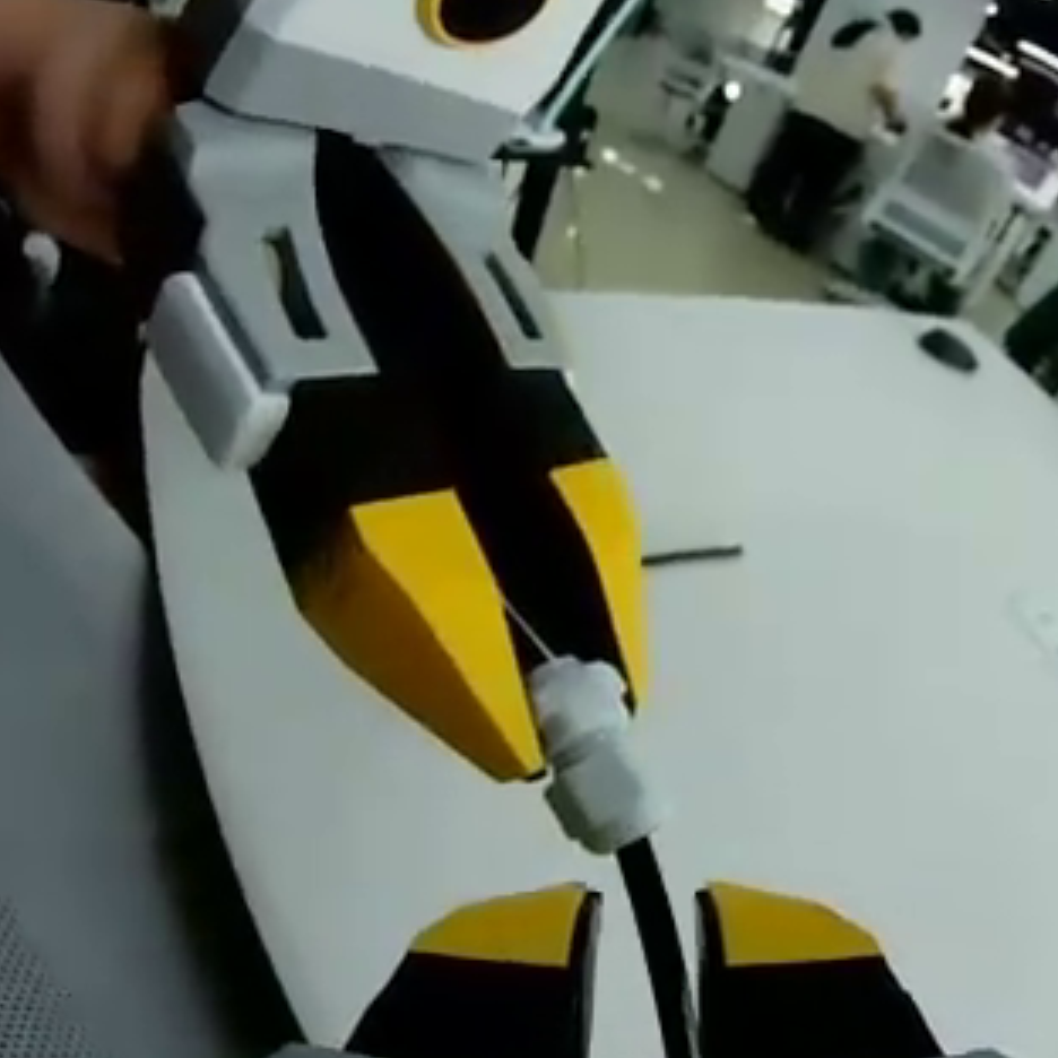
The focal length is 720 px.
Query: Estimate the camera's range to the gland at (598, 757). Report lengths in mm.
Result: approx. 110 millimetres
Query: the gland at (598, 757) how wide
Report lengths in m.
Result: approx. 0.014 metres
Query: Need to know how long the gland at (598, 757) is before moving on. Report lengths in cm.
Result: approx. 3.2 centimetres
